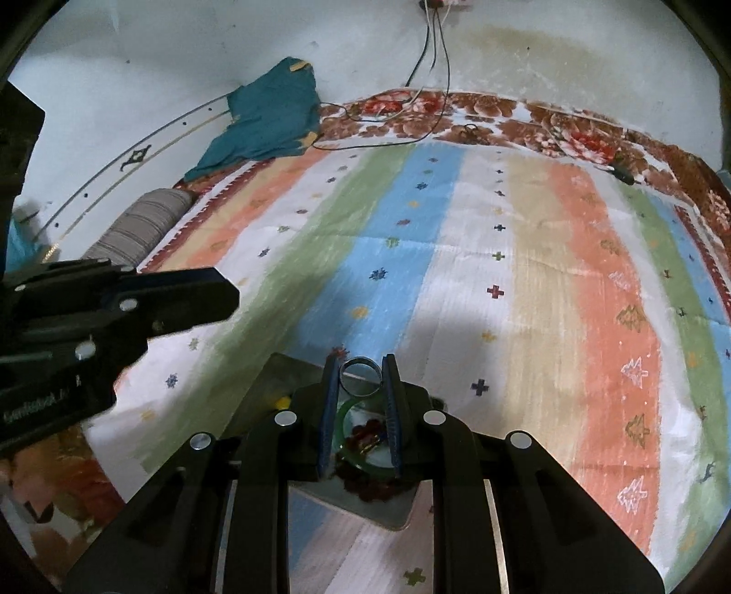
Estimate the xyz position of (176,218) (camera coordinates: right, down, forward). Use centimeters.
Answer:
(-49.4, -21.2, 59.4)

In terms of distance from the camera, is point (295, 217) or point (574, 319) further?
point (295, 217)

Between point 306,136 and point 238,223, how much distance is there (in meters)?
0.449

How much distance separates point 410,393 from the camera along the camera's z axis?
9.4cm

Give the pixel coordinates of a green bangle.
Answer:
(361,461)

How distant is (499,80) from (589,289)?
0.792 meters

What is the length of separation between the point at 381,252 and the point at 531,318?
207 millimetres

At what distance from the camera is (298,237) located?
0.424 m

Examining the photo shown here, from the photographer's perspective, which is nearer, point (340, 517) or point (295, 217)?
point (340, 517)

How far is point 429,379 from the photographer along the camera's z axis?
24.5cm

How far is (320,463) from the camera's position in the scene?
0.067 metres

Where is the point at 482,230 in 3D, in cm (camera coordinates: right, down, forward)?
(16.4, -9.5, 35.9)

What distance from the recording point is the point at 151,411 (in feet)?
0.818

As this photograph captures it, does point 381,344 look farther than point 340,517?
Yes

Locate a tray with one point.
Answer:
(274, 379)

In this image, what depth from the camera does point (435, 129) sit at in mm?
658

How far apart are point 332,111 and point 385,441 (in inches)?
40.31

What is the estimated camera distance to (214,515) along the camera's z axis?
0.143 ft

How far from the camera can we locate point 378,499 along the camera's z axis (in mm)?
178

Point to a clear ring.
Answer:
(361, 375)
